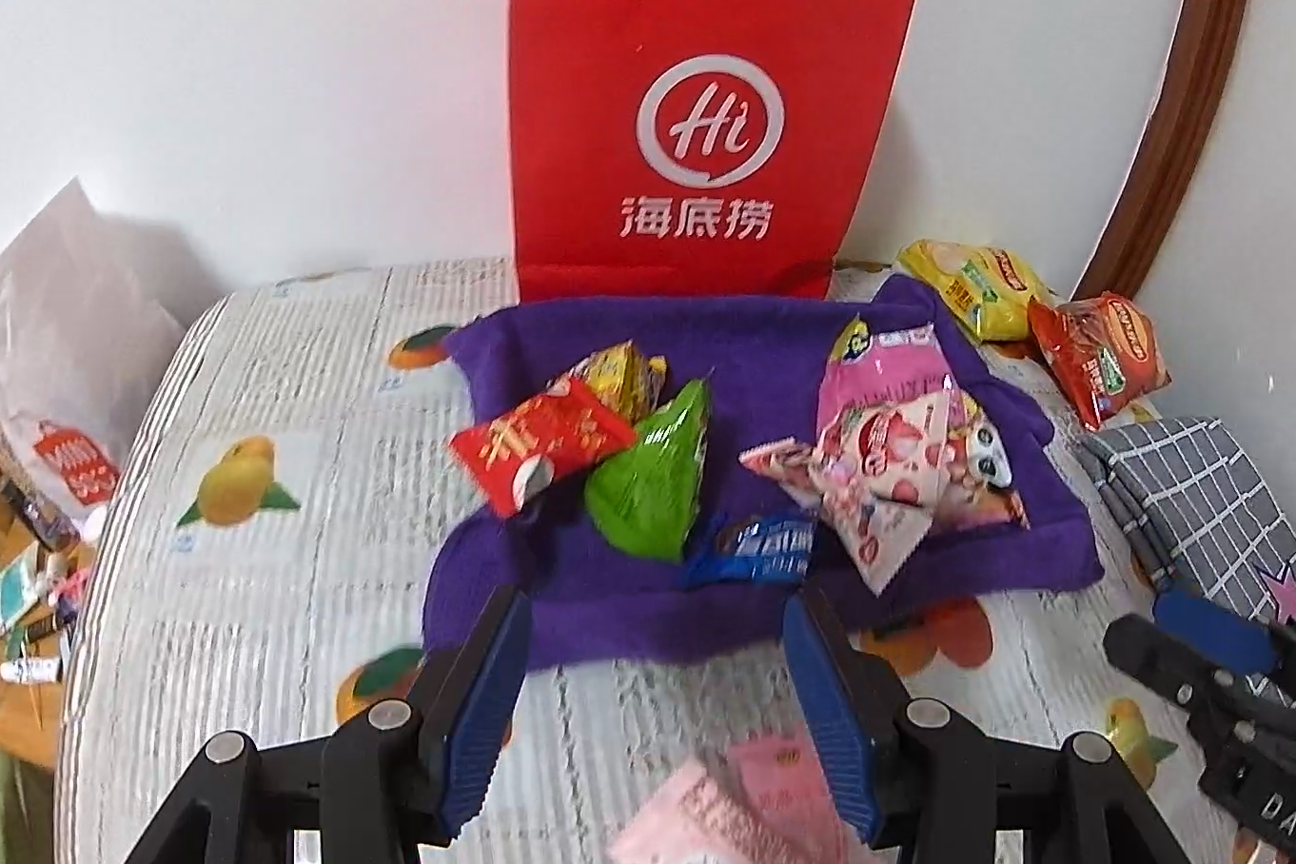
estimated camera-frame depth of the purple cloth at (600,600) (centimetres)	23
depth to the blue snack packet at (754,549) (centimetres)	25
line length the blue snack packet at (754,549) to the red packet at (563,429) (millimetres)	101
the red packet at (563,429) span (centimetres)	7
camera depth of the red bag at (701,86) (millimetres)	271
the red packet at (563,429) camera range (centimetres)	26
